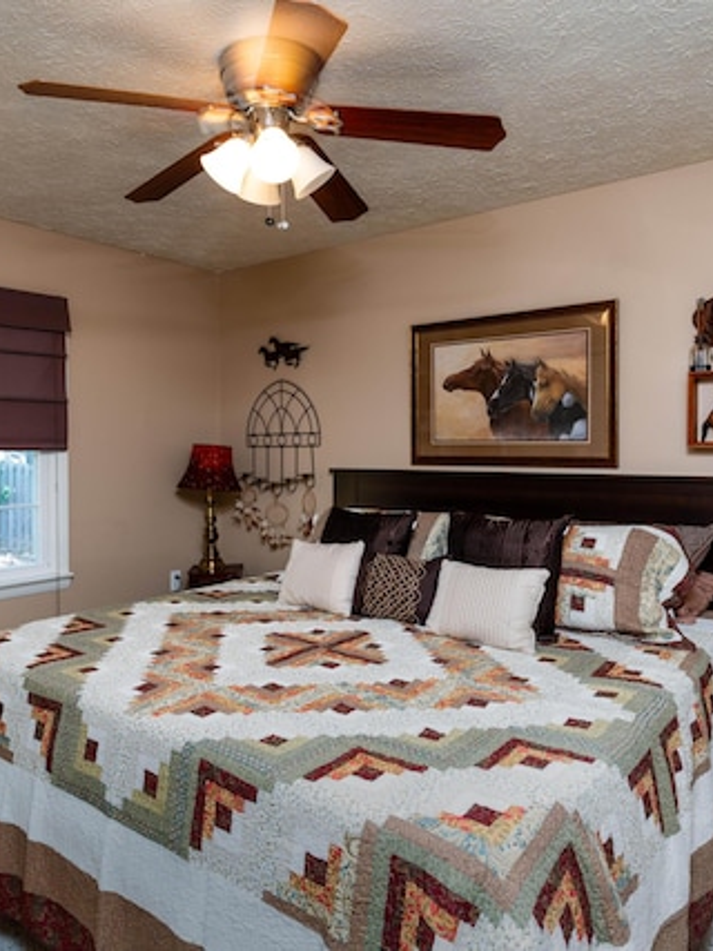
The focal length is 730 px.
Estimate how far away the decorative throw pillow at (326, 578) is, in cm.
285.4
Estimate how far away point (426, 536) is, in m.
2.934
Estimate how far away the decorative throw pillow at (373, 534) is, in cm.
305.5
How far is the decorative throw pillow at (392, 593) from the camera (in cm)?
270.9
